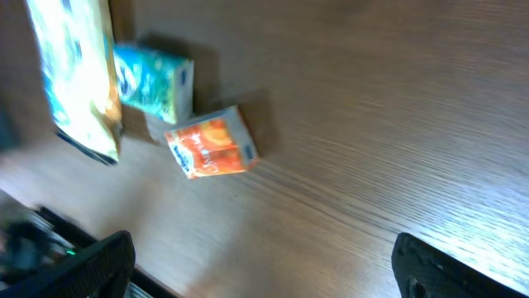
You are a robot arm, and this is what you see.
**Is the green packet at pixel (154, 74) left or right of the robot hand? Answer in a sentence.**
Relative to the gripper, the green packet at pixel (154, 74) is on the left.

**How far do I need to slide sideways to line up with the orange tissue pack at pixel (212, 146)? Answer in a sentence.**
Measured sideways from the fingers, the position of the orange tissue pack at pixel (212, 146) is 4.1 cm left.

**how far do the fingers have to go forward to get to the green packet at pixel (154, 74)
Answer in a sentence.**
The gripper's remaining advance to be level with the green packet at pixel (154, 74) is 14.9 cm.

**What forward advance puts the fingertips level with the orange tissue pack at pixel (212, 146)? Answer in a sentence.**
The approach depth from the fingertips to the orange tissue pack at pixel (212, 146) is about 12.5 cm.

